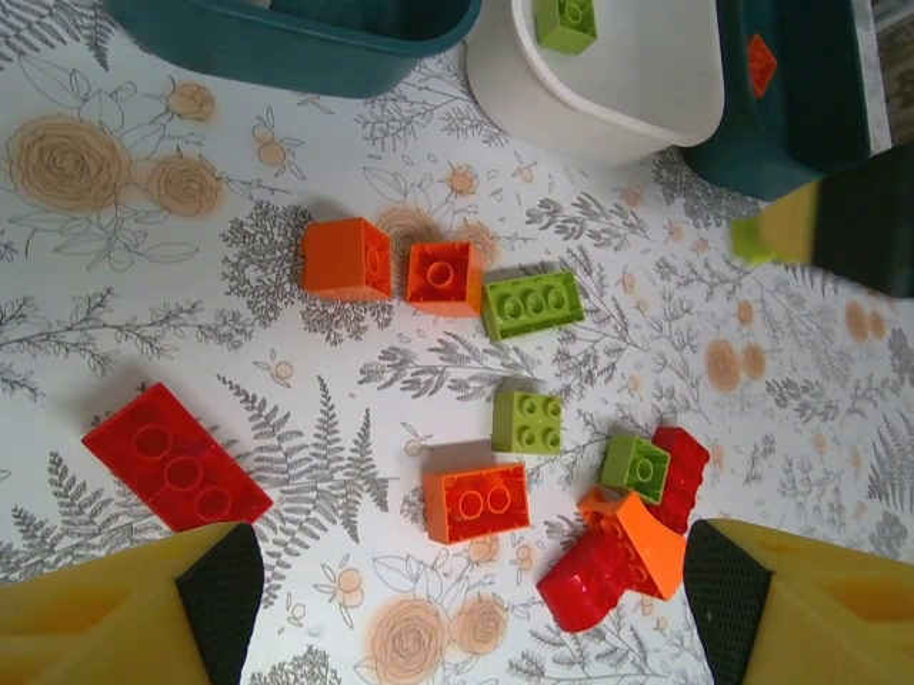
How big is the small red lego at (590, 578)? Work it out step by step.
Physical size ≈ 5.1 cm
Edge pixels: (556, 617), (619, 548)
Size in pixels = √((619 - 556)² + (617 - 548)²) = 93 px
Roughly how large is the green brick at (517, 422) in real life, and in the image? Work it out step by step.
Physical size ≈ 3.6 cm
Edge pixels: (493, 422), (560, 422)
Size in pixels = 560 - 493 = 67 px
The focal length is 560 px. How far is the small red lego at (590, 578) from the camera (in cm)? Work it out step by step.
Distance = focal length · physical size / size in pixels = 560 · 5.1 / 93 = 30.7 cm
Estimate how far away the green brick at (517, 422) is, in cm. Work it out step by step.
Distance = focal length · physical size / size in pixels = 560 · 3.6 / 67 = 30.1 cm
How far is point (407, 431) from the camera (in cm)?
27.6
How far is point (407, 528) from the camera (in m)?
0.269
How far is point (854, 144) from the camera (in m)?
0.444
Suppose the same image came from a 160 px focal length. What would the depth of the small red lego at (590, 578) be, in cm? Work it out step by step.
Distance = focal length · physical size / size in pixels = 160 · 5.1 / 93 = 8.8 cm
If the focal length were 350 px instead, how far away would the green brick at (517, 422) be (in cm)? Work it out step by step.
Distance = focal length · physical size / size in pixels = 350 · 3.6 / 67 = 18.8 cm
